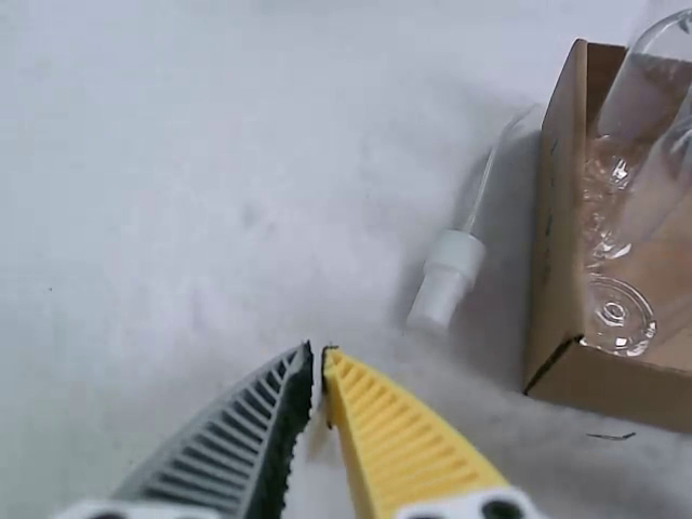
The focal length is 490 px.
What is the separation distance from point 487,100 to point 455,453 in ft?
0.707

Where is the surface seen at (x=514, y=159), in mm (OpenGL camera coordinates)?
(81, 50, -240)

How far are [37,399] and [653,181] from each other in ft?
0.892

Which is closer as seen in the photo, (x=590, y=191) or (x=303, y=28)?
(x=590, y=191)

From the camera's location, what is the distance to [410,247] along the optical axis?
0.707ft

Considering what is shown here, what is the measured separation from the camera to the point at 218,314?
0.205 m

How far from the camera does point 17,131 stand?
27.2 centimetres

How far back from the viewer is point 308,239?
0.727 ft

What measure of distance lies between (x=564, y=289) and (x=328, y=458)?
10.0cm

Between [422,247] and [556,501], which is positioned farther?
[422,247]

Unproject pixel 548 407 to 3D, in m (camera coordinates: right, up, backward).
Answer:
(0.073, -0.054, -0.179)

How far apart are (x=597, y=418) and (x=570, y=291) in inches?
2.32

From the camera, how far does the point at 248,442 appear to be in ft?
0.312

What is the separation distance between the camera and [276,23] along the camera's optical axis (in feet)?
1.025

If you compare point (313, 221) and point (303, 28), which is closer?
point (313, 221)

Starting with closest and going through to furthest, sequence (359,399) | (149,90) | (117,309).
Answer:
(359,399) < (117,309) < (149,90)

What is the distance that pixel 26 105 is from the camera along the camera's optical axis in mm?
283

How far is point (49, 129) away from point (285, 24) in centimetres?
15.3

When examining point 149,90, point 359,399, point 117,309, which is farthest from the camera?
point 149,90

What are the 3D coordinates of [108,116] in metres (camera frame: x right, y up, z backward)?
(-0.134, 0.081, -0.274)

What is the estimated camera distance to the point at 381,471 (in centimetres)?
9.2

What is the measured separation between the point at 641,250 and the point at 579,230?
62 millimetres

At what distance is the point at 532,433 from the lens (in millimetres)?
172
